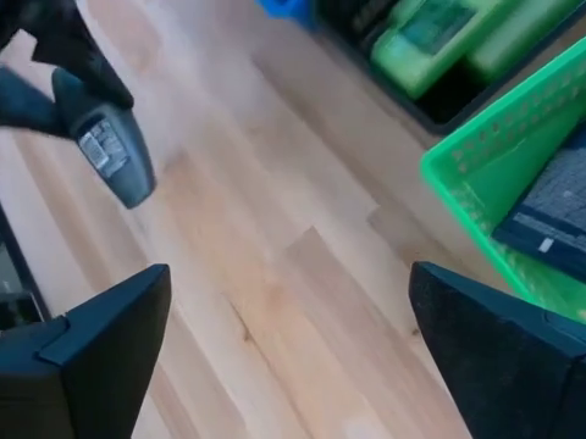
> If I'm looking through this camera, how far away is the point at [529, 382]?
7.0 cm or so.
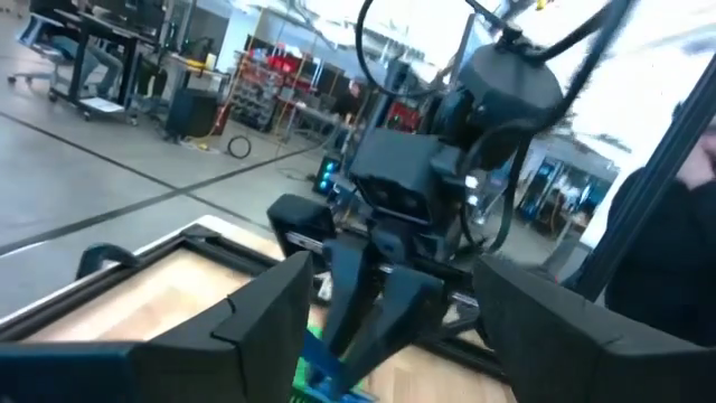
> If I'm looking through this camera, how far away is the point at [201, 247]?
69.3 cm or so.
